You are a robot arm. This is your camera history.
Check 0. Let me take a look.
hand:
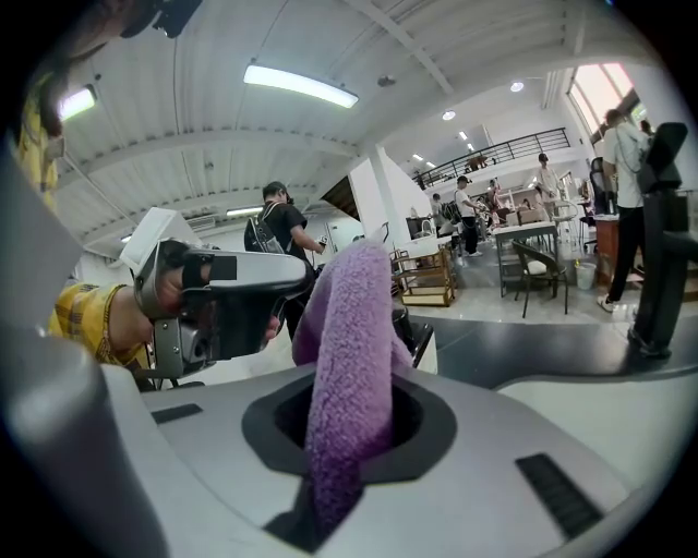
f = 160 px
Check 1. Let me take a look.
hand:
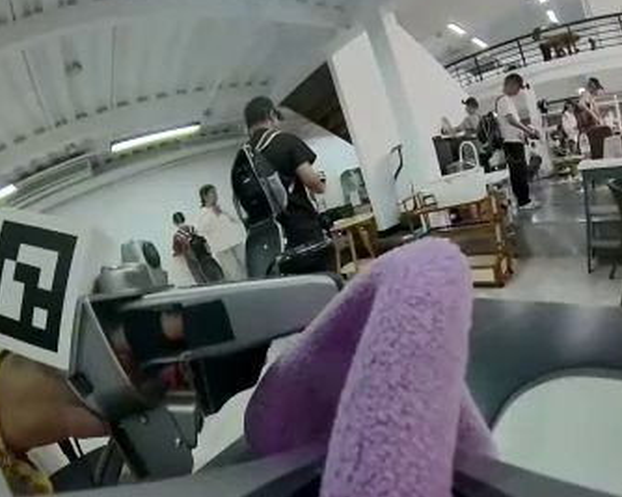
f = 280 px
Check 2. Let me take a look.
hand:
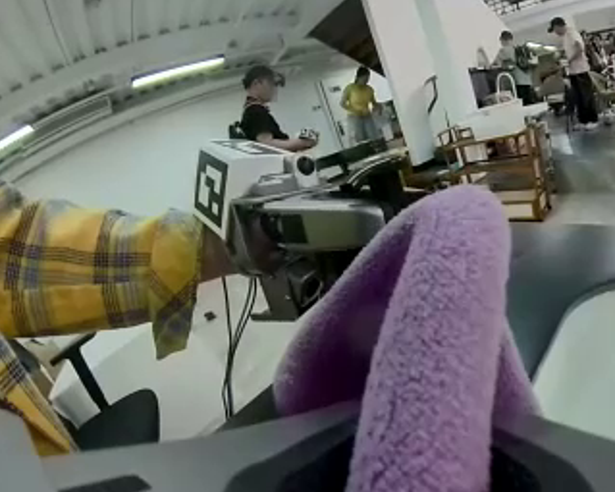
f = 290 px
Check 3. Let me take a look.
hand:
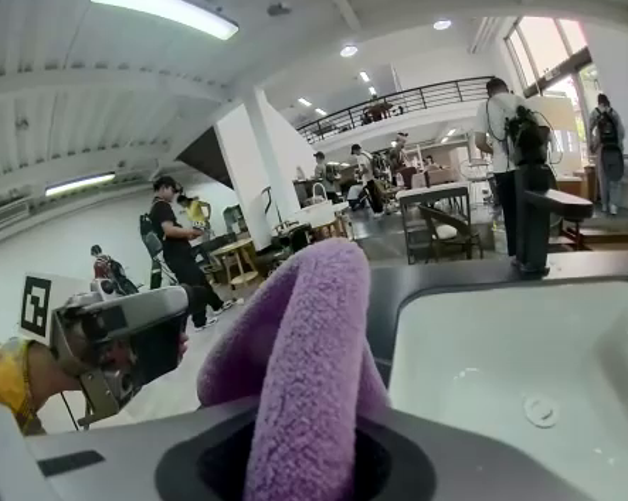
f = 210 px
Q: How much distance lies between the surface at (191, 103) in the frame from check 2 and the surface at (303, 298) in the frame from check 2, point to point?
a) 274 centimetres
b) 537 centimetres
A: b
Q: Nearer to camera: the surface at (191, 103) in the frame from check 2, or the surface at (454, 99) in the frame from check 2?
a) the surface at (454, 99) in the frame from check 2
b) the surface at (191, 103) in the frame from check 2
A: a
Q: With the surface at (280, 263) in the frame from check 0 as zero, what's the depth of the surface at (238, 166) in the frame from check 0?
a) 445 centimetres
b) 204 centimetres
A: b
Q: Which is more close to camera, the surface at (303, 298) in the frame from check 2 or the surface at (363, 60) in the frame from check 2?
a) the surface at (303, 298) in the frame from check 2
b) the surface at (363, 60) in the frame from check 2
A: a
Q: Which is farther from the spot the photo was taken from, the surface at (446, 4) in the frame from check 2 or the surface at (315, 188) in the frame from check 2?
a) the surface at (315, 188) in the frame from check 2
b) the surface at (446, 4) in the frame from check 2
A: b
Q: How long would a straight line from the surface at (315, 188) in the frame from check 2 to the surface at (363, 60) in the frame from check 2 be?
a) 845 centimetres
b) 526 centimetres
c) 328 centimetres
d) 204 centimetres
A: b
